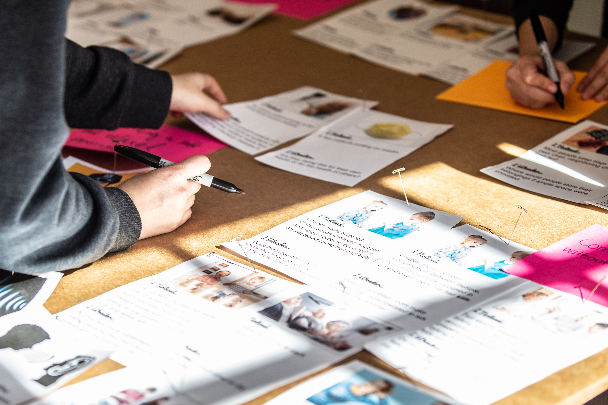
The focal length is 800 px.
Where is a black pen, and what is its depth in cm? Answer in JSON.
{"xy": [164, 163], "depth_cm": 76.0}
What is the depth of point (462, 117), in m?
0.91
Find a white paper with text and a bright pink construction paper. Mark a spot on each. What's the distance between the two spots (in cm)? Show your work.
White paper with text: pixel (354, 147), depth ≈ 85.7 cm
Bright pink construction paper: pixel (148, 141), depth ≈ 89.3 cm
Gap in the image plane ≈ 22.9 cm
Depth gap = 89.3 - 85.7 = 3.6 cm
Total distance = √(gap in the image plane² + depth gap²) = √(22.9² + 3.6²) = 23.2 cm
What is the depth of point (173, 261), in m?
0.69
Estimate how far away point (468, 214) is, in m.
0.72
